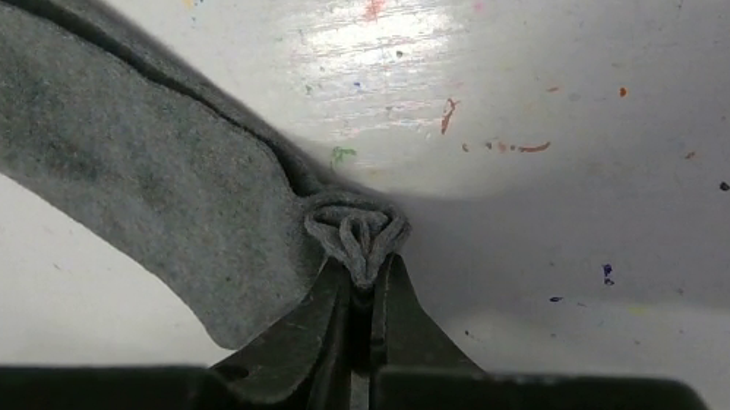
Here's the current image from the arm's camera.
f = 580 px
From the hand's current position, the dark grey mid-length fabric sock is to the left.
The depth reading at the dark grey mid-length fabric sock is 6.4 inches.
